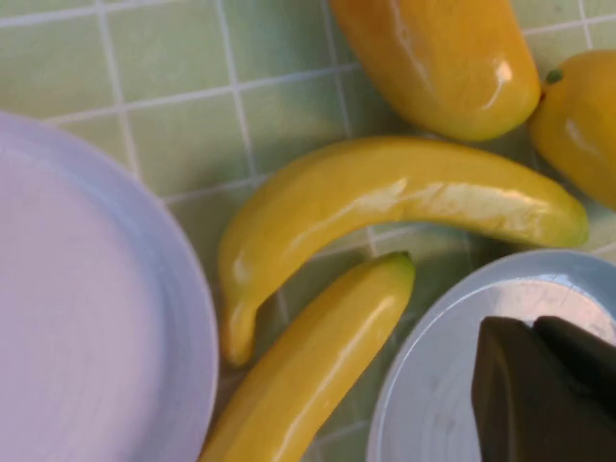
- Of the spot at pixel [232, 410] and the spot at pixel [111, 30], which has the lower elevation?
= spot at pixel [111, 30]
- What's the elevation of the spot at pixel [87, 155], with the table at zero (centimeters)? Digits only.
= 2.0
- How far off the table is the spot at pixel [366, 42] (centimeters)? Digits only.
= 3.4
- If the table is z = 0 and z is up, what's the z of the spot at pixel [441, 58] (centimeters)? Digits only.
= 5.3
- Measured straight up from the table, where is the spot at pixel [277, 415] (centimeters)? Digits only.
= 3.6
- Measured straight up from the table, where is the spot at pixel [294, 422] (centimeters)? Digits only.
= 3.6
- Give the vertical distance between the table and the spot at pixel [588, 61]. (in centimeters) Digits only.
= 4.5
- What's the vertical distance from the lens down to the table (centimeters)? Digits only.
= 24.7
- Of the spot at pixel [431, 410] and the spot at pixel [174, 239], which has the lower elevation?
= spot at pixel [431, 410]
